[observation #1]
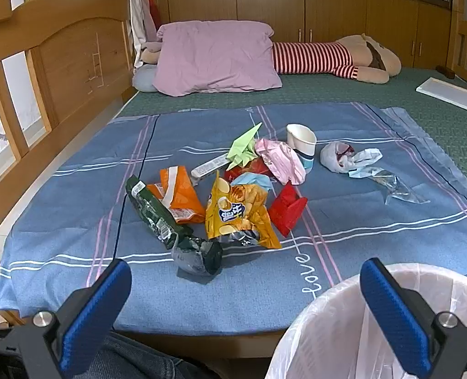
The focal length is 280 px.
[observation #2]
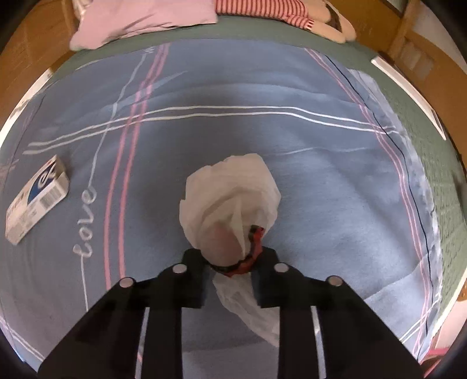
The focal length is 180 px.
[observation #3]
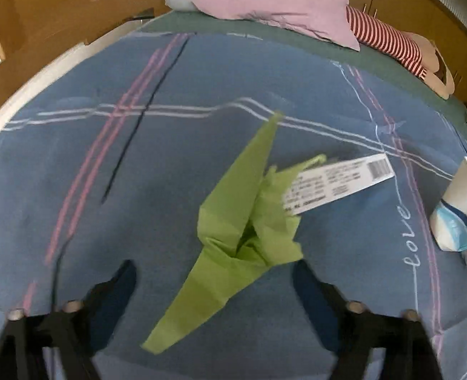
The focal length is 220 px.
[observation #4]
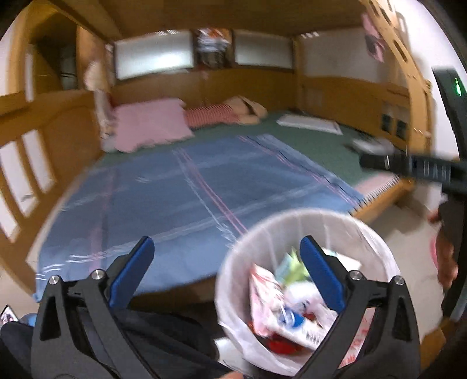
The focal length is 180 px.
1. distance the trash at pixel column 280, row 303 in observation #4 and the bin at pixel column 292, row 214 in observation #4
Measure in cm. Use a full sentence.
Taking depth into account, the trash at pixel column 280, row 303 in observation #4 and the bin at pixel column 292, row 214 in observation #4 are 16.1 cm apart.
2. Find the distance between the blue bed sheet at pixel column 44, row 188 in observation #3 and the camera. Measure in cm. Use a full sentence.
The camera is separated from the blue bed sheet at pixel column 44, row 188 in observation #3 by 14.4 cm.
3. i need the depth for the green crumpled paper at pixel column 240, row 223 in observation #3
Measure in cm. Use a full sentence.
The depth of the green crumpled paper at pixel column 240, row 223 in observation #3 is 10.5 cm.
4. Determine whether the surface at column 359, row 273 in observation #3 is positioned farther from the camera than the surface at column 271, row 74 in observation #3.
Nope
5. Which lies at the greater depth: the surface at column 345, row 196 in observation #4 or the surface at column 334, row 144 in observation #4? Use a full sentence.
Comparing how far the surface at column 345, row 196 in observation #4 and the surface at column 334, row 144 in observation #4 are from the camera, the farther is the surface at column 334, row 144 in observation #4.
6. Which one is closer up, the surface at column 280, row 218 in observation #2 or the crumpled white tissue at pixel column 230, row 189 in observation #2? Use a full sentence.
Of the surface at column 280, row 218 in observation #2 and the crumpled white tissue at pixel column 230, row 189 in observation #2, nearest the camera position is the crumpled white tissue at pixel column 230, row 189 in observation #2.
